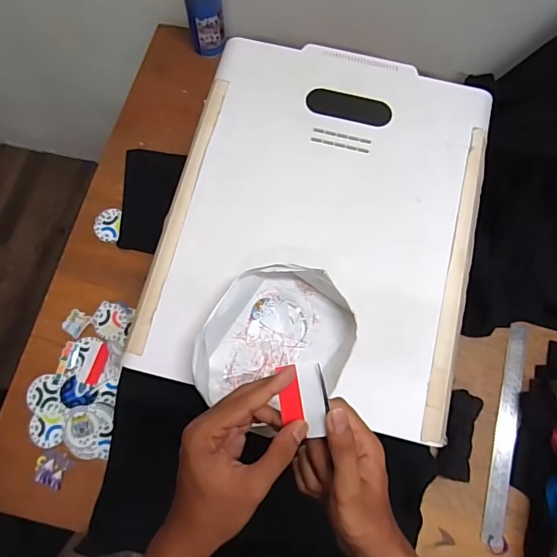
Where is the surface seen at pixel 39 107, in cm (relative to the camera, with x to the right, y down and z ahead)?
(-94.4, -67.7, 173.0)

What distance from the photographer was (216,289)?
56.7 cm

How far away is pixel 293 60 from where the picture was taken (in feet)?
2.105

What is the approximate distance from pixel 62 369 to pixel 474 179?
0.667 m

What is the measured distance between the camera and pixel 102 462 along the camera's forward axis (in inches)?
25.44

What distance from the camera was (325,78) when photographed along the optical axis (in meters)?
0.636

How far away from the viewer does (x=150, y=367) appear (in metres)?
0.533

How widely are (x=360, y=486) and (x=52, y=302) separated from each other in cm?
57.9

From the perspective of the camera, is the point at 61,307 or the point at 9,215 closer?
the point at 61,307

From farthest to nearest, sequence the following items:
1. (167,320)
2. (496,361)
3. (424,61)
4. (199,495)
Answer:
(424,61) > (496,361) > (167,320) > (199,495)

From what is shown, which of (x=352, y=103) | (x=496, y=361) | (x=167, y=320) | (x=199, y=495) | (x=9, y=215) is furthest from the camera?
(x=9, y=215)

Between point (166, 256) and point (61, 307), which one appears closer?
point (166, 256)

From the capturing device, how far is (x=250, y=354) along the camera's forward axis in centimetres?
52.8

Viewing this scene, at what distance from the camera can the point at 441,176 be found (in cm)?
59.5

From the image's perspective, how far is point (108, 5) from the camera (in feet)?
5.692

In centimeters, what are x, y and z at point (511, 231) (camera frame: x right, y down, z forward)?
(35.2, -7.1, 66.1)

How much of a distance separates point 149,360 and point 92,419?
0.662 ft

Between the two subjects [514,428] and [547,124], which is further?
[514,428]

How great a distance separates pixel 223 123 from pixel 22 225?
4.473 feet

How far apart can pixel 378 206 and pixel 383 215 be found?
0.014m

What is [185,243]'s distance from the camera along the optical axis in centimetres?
57.5

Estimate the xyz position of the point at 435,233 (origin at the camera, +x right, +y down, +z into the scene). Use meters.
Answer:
(0.205, -0.058, 0.570)

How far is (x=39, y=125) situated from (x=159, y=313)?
1579 mm
